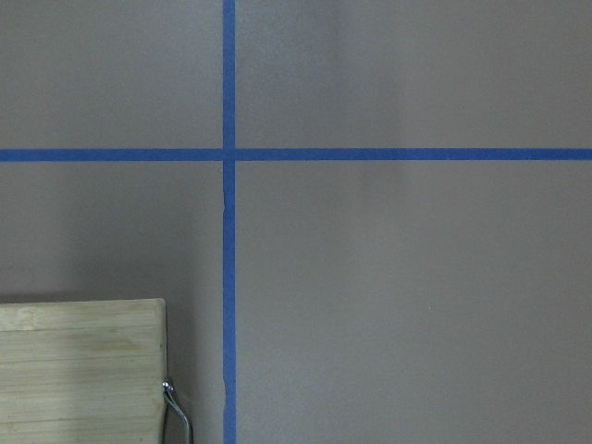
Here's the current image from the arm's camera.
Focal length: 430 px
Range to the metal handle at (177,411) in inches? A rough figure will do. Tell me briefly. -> I'd estimate 13 inches.
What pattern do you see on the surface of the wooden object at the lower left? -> straight wood grain
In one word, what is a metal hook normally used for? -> Hanging
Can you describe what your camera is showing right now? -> A plain grey surface is crossed by two blue lines, with part of a light wooden object and a bent piece of metal wire at the lower left.
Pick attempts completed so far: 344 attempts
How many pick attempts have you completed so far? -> 344 attempts
